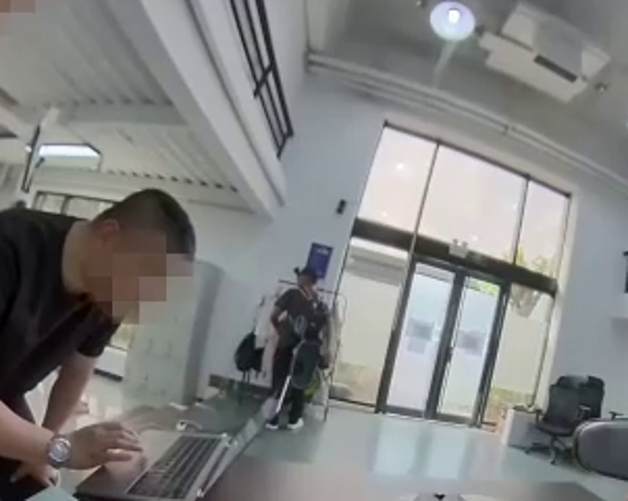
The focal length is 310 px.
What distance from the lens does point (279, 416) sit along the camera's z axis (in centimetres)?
289.0

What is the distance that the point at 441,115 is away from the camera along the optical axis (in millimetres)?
4408

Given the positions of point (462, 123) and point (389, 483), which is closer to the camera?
point (389, 483)

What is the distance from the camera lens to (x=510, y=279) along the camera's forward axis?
3.964 metres

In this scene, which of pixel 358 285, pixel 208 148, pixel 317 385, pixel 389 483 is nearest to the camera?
pixel 389 483

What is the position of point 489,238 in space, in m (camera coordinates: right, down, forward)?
(2.487, -0.295, 4.168)

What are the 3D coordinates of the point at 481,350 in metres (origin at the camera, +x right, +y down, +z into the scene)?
(2.283, 1.336, 3.782)

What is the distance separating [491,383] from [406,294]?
1.808 metres

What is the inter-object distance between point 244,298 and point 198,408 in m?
1.419

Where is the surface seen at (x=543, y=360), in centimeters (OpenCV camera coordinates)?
(328.0, 149.2, 352.1)

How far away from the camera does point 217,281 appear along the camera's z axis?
407.4 cm

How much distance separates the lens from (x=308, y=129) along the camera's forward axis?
4.551m

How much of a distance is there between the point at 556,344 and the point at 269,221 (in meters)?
4.313

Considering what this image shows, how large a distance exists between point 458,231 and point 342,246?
5.497 ft

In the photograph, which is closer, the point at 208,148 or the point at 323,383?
the point at 208,148

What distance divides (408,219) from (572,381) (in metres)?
3.162

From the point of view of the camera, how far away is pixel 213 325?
4021 mm

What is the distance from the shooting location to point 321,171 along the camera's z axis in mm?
4402

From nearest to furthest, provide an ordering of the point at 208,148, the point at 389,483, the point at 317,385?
the point at 389,483 → the point at 208,148 → the point at 317,385

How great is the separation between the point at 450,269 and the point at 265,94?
3.113 meters

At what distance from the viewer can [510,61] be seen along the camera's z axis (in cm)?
348.8

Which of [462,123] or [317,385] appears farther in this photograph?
[462,123]

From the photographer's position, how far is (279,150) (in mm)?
4401
